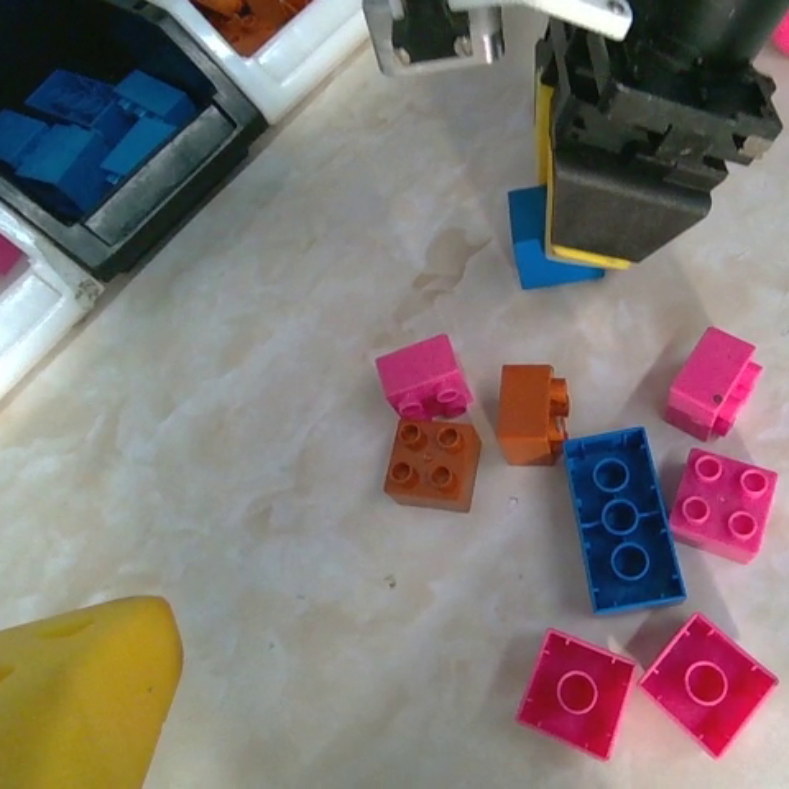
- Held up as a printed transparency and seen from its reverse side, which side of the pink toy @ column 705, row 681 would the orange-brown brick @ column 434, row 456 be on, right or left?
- right
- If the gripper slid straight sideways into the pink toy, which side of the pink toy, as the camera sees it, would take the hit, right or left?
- left
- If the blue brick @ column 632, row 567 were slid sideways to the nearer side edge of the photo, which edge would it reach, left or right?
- right
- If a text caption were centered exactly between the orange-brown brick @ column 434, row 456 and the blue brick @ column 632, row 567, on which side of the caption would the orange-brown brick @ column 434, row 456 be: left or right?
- left
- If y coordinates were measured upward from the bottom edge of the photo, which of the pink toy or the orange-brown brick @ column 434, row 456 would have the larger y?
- the orange-brown brick
